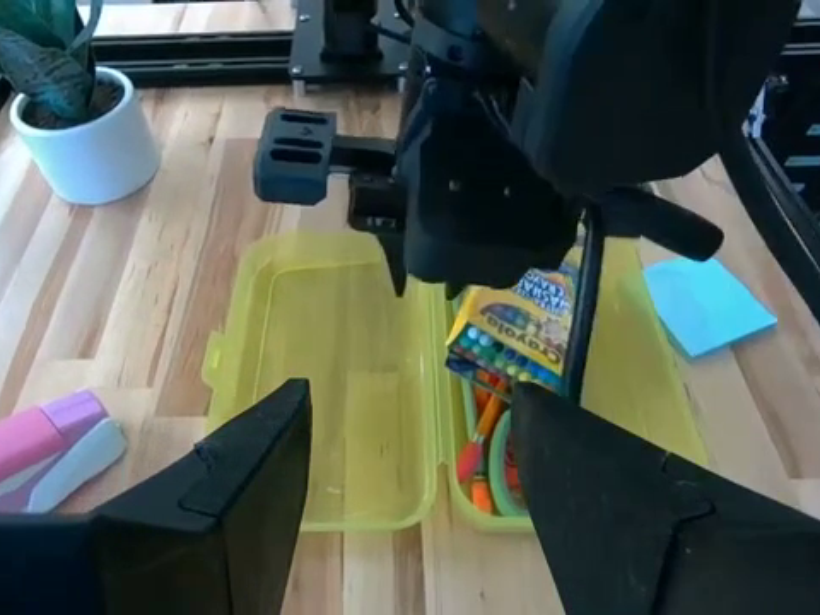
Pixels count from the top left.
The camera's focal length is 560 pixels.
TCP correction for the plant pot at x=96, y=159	234 mm to the left and 20 mm up.
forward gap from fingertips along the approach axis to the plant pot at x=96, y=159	364 mm.
